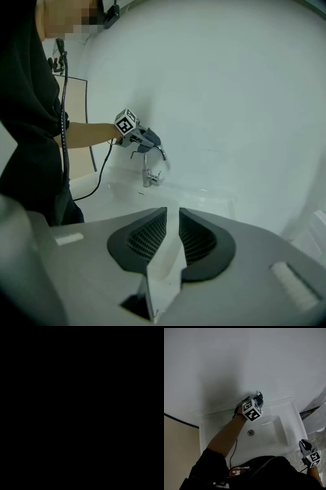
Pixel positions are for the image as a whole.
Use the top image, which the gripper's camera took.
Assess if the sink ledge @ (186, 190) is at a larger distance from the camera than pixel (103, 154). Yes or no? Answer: No
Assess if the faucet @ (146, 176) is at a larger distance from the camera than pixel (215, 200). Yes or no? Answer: Yes
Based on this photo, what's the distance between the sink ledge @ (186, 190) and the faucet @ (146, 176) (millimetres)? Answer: 257 mm
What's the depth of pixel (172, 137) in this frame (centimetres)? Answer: 51.2 cm
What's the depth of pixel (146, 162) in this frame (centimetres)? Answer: 56.9 cm
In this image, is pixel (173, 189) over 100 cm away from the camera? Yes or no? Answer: No
